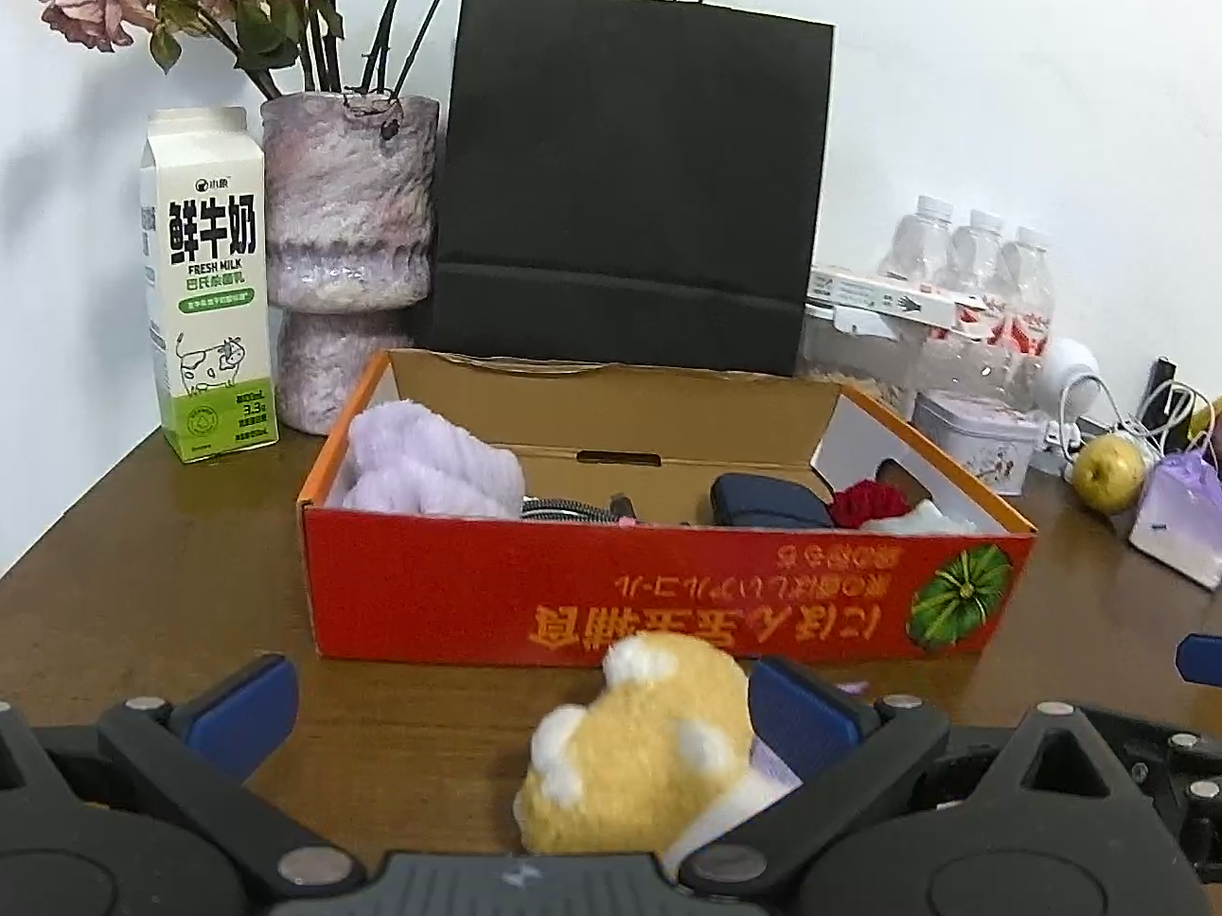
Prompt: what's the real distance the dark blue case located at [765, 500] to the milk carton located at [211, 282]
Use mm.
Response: 353

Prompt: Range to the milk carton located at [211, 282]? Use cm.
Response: 39.6

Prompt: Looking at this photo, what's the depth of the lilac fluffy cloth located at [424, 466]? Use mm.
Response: 254

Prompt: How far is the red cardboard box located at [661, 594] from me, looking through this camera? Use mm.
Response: 262

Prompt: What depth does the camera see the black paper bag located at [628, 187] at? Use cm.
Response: 42.1

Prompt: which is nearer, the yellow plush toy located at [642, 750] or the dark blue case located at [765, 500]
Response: yellow plush toy

